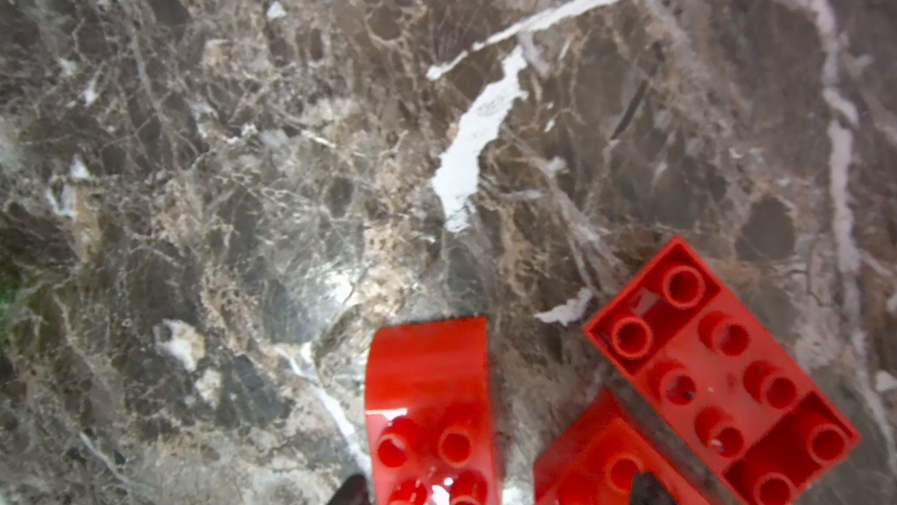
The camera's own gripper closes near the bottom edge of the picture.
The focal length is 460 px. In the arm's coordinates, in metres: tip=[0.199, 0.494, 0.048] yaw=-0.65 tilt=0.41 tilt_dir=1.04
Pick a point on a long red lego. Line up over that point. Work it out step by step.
Long red lego: pixel (675, 329)
Going straight down, the gripper lands at: (501, 452)
Offset right in the picture ≈ 0.041 m
Offset up in the picture ≈ 0.029 m
Picture right, in the arm's axes = (cos(yaw), sin(yaw)) = (cos(-0.65), sin(-0.65)) = (0.796, -0.605)
Picture up, in the arm's axes = (-sin(yaw), cos(yaw)) = (0.605, 0.796)
Move = offset right * picture right + offset up * picture up = 0.041 * (0.796, -0.605) + 0.029 * (0.605, 0.796) = (0.050, -0.002) m
Goal = tip + move = (0.199, 0.494) + (0.050, -0.002) = (0.249, 0.492) m
Distance to move = sqrt(0.050^2 + (-0.002)^2) = 0.050 m
Lined up before the move (within 0.02 m)? 0.050 >= 0.02, so no
